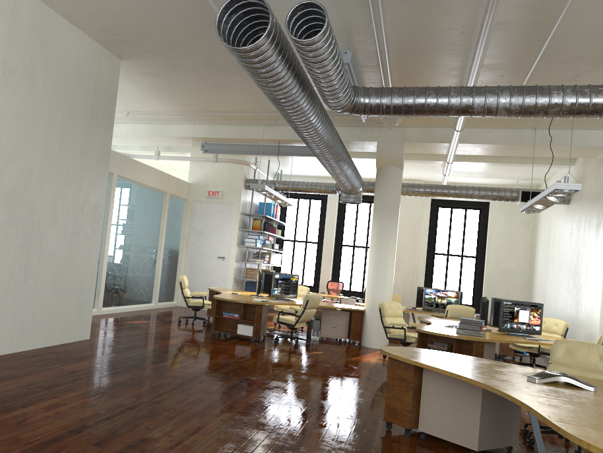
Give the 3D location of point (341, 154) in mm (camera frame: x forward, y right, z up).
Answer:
(10508, 661, 1241)

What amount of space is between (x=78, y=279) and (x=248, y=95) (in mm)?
4584

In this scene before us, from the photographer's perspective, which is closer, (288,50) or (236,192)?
(288,50)

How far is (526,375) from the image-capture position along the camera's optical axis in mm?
5603

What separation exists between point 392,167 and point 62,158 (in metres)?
7.12

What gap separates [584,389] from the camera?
17.0 ft

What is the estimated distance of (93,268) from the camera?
859cm

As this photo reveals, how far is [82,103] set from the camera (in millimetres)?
7941

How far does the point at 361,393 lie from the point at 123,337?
13.2 ft

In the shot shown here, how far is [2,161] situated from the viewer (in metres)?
6.33

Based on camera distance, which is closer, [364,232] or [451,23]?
[451,23]

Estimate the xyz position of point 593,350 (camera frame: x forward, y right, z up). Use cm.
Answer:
(649, 280, -122)

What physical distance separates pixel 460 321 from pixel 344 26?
4610mm

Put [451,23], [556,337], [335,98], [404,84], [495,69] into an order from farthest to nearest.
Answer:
[556,337]
[404,84]
[495,69]
[451,23]
[335,98]

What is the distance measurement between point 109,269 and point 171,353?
460 centimetres

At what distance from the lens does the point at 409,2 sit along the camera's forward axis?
6740 mm

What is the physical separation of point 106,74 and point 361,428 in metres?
6.12

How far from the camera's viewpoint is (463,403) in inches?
218

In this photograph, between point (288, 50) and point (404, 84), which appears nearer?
point (288, 50)

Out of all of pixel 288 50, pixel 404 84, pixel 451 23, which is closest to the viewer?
pixel 288 50

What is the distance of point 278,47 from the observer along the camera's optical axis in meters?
5.56

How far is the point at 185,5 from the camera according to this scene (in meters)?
6.89

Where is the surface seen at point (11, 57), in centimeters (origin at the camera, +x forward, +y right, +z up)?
(636, -337, 200)
